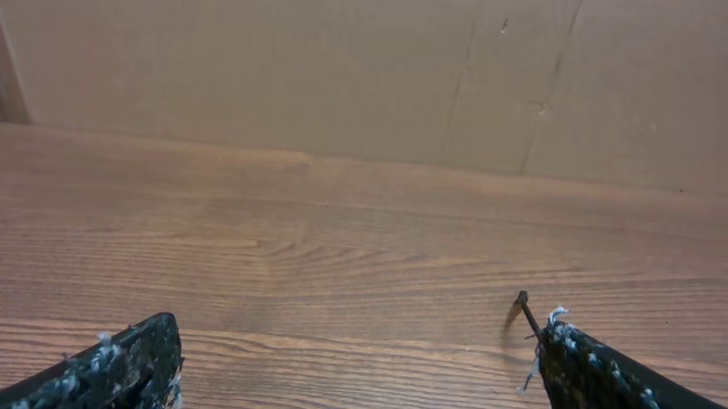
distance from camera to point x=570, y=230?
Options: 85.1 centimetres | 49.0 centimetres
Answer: 49.0 centimetres
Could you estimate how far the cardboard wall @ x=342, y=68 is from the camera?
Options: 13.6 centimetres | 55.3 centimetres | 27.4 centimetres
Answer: 55.3 centimetres
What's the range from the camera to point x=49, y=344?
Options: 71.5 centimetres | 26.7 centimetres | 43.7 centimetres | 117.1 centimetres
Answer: 26.7 centimetres
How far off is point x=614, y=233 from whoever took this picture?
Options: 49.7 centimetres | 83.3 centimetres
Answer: 49.7 centimetres
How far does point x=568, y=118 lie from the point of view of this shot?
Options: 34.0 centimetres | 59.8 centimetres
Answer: 59.8 centimetres
